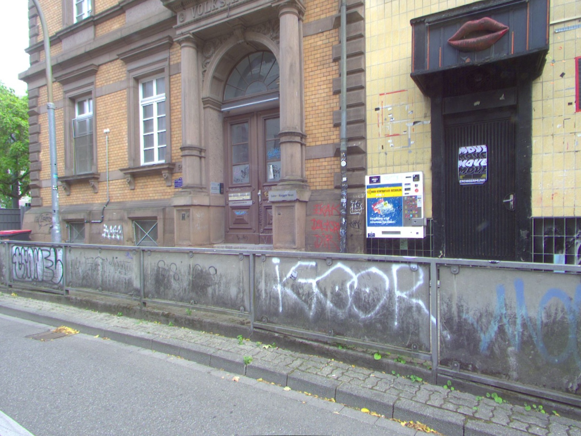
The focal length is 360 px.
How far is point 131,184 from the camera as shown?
9.61 metres

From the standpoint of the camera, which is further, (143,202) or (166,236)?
(143,202)

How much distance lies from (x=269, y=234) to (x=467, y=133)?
442 cm

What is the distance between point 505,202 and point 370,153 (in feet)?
7.58

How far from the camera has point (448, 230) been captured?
19.9ft

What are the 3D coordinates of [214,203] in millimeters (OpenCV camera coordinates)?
(-1793, -327, 8401)

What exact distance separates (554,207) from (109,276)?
6.88 metres

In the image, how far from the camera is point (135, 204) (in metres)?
9.50

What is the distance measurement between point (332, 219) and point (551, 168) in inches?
135

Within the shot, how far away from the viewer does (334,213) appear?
6.67 meters

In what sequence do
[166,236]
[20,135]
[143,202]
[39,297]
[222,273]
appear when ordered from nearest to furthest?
[222,273] < [39,297] < [166,236] < [143,202] < [20,135]

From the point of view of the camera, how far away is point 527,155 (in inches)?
211

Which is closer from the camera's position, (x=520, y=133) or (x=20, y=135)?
(x=520, y=133)

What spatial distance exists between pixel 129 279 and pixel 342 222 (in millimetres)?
3679

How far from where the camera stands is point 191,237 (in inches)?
314

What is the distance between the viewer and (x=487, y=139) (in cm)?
578

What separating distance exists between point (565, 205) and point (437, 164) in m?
1.86

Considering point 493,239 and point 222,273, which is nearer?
point 222,273

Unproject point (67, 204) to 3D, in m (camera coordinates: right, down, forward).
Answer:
(-6.93, -0.40, 11.03)

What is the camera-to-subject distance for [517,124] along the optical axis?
18.3 feet

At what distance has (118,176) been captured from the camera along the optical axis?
991 centimetres

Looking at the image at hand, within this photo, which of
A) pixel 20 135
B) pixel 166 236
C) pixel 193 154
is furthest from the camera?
pixel 20 135

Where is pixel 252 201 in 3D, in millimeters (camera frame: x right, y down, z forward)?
(-899, -374, 8393)
